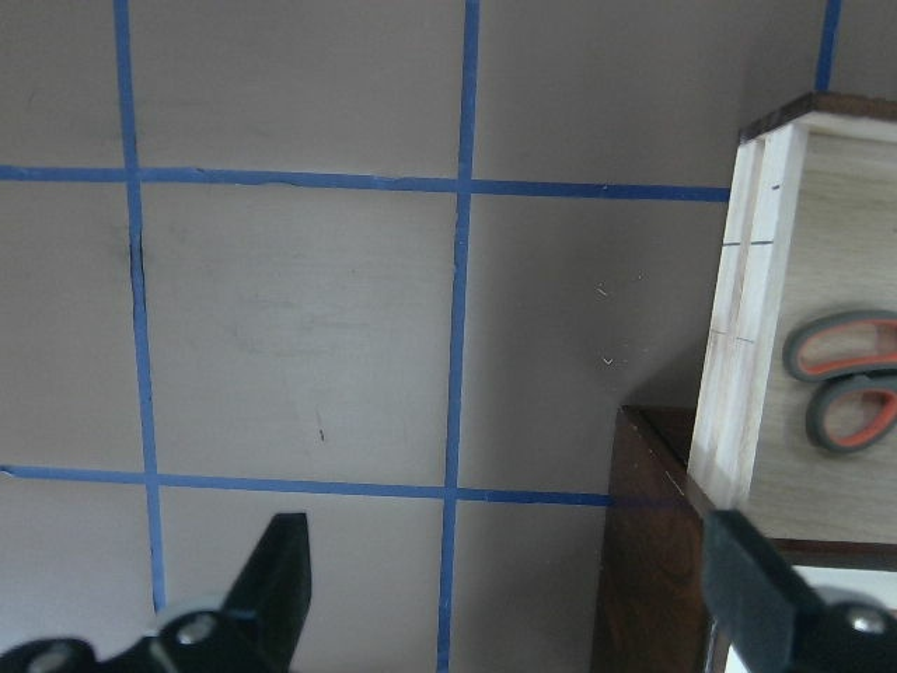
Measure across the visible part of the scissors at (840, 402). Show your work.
True size ≈ 7.5 cm
Edges: (840, 313), (840, 452)
Size in pixels = 452 − 313 = 139 px
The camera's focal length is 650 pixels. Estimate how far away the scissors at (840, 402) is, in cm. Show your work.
Distance = focal length × true size / size in pixels = 650 × 7.5 / 139 = 35.1 cm
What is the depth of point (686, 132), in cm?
45.2
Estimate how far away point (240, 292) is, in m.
0.483
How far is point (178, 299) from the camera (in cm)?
48.5
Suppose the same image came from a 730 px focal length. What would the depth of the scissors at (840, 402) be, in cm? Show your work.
Distance = focal length × true size / size in pixels = 730 × 7.5 / 139 = 39.4 cm
